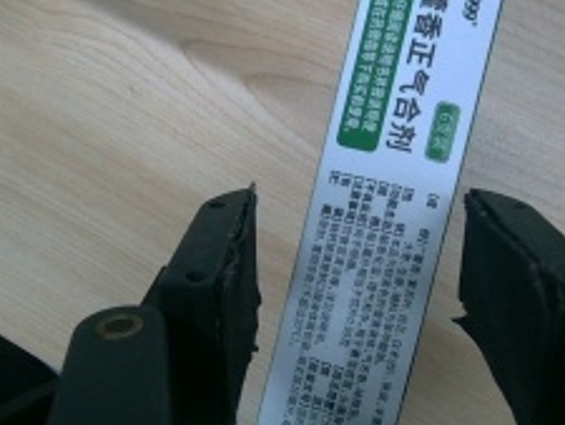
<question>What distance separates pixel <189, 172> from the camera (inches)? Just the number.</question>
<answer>8.2</answer>
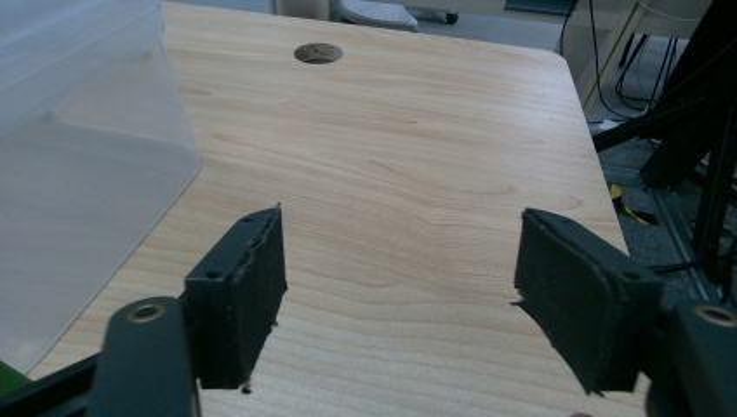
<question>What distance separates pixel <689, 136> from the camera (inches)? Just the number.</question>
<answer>41.1</answer>
